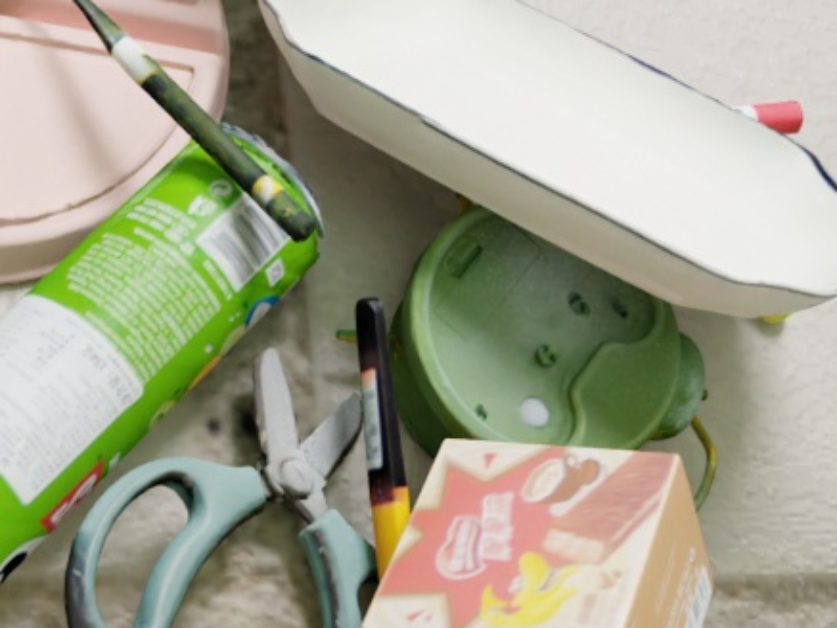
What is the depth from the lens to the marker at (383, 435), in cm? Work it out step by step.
Opposite edges: (365, 298), (393, 555)
Real span across the view ≈ 9.8 cm
Span in pixels = √((393 - 365)² + (555 - 298)²) = 259 px
Focal length ≈ 1760 px
Depth = focal length × real span / span in pixels = 1760 × 9.8 / 259 = 66.6 cm
